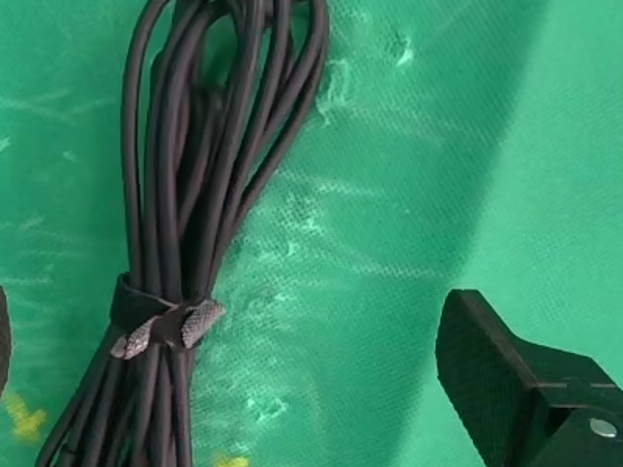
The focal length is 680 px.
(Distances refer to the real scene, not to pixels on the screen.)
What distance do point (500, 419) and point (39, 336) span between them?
12.3cm

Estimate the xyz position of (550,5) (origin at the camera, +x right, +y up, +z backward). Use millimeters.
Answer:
(60, 58, -191)

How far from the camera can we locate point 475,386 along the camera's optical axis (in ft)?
0.48

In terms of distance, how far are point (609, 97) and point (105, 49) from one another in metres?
0.13

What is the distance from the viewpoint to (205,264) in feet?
0.55

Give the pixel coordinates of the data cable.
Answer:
[189, 244]

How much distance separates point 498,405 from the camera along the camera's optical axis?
0.443 ft

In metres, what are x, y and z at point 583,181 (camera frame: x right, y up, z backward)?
(0.072, 0.014, -0.201)

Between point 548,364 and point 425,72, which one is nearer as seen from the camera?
point 548,364

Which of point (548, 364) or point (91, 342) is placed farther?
point (91, 342)

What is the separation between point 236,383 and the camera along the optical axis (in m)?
0.20

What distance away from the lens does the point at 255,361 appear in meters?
0.20

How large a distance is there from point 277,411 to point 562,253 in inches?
3.60

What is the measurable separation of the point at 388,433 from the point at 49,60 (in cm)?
14.3

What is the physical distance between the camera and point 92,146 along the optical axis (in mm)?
178

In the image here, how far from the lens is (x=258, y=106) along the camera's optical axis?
166mm

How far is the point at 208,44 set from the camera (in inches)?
6.82

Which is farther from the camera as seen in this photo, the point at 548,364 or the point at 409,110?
the point at 409,110
